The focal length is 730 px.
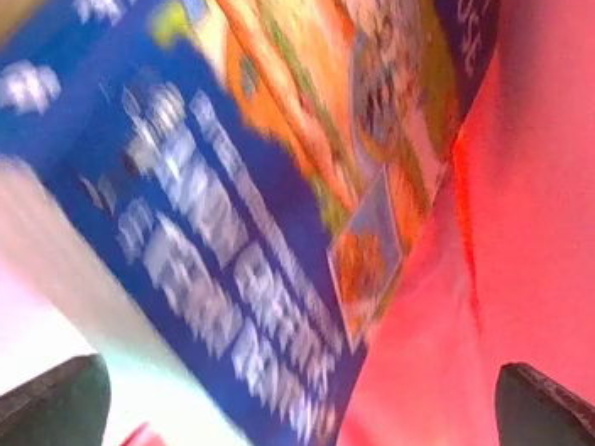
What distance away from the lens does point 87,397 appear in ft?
0.444

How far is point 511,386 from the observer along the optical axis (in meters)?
0.131

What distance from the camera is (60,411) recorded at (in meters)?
0.122

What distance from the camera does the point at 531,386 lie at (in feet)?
0.397

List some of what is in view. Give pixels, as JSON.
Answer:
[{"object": "blurred blue book", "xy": [254, 164]}]

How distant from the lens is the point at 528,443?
119 mm
